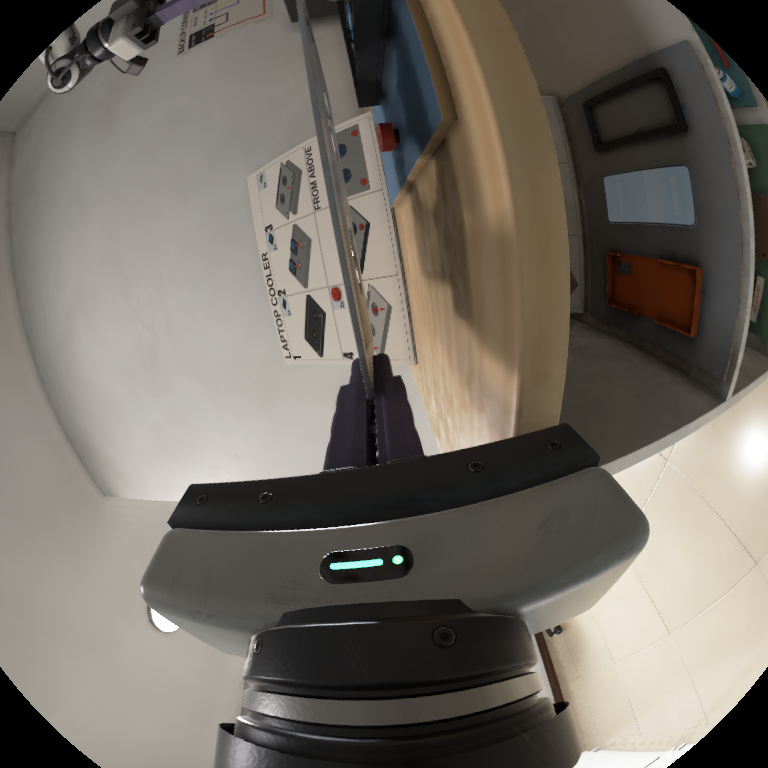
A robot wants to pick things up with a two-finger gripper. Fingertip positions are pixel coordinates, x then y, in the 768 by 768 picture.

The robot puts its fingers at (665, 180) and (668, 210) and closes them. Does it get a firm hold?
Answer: No

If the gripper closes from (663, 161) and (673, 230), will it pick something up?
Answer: Yes

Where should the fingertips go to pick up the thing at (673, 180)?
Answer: [[663, 161], [671, 230]]

